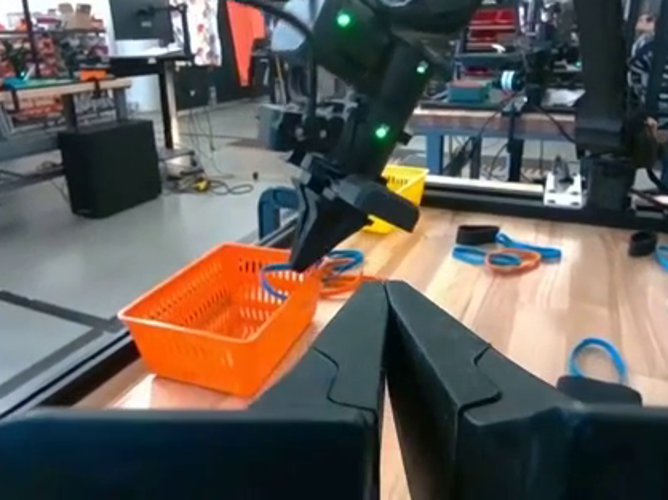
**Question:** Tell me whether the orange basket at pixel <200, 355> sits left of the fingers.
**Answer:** yes

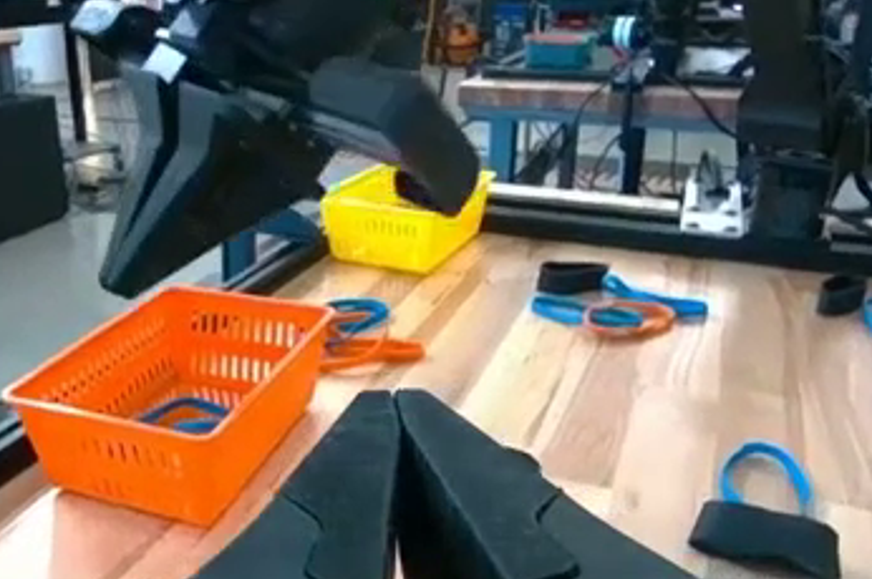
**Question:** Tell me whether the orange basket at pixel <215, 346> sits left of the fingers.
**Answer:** yes

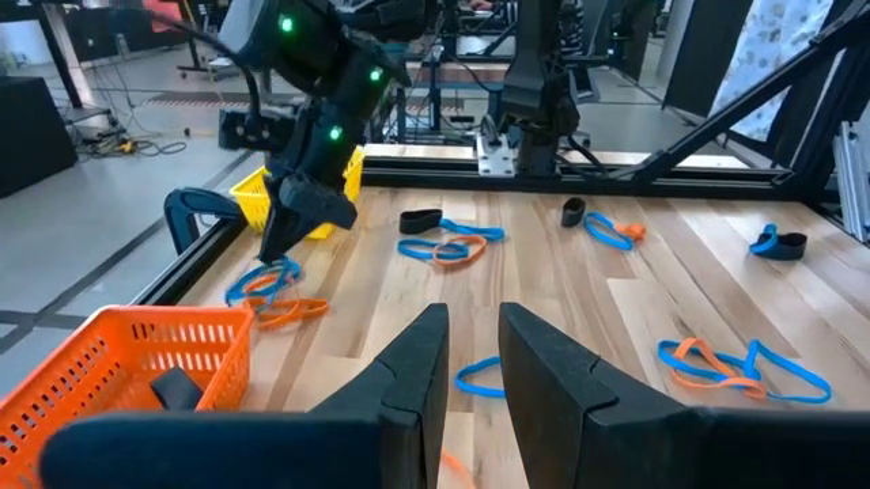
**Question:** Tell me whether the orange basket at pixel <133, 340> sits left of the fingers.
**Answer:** yes

